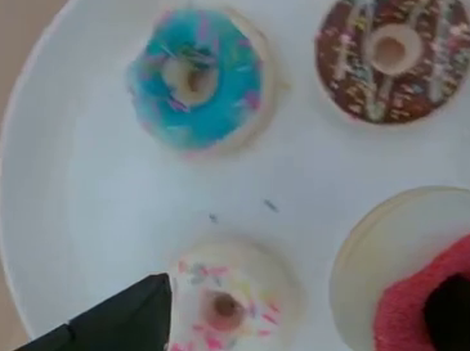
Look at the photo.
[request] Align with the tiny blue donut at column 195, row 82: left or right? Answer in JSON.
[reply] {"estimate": "left"}
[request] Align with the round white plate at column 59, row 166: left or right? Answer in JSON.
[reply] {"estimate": "left"}
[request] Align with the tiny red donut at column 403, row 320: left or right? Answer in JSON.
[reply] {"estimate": "right"}
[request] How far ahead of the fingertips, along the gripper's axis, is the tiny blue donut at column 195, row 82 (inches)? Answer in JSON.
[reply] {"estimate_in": 2.0}
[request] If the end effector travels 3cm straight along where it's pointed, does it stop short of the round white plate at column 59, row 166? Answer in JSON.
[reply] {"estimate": true}
